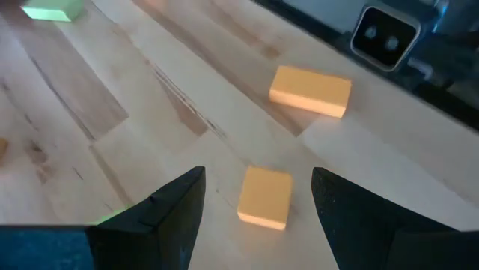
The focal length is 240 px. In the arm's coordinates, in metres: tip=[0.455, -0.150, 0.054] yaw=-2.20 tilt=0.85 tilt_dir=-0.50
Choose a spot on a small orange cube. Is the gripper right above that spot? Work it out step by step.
Small orange cube: at (265, 196)
Where the gripper would land: (267, 200)
Offset right in the picture ≈ -0.001 m
Offset up in the picture ≈ 0.003 m
Picture right, in the arm's axes = (cos(yaw), sin(yaw)) = (cos(-2.20), sin(-2.20)) = (-0.589, -0.808)
Picture up, in the arm's axes = (-sin(yaw), cos(yaw)) = (0.808, -0.589)
Move = offset right · picture right + offset up · picture up = -0.001 · (-0.589, -0.808) + 0.003 · (0.808, -0.589) = (0.003, -0.001) m
Target = tip + move = (0.455, -0.150) + (0.003, -0.001) = (0.458, -0.151) m
Length of the move = √(0.003² + (-0.001)²) = 0.003 m
Lined up (within 0.02 m)? 0.003 < 0.02, so yes
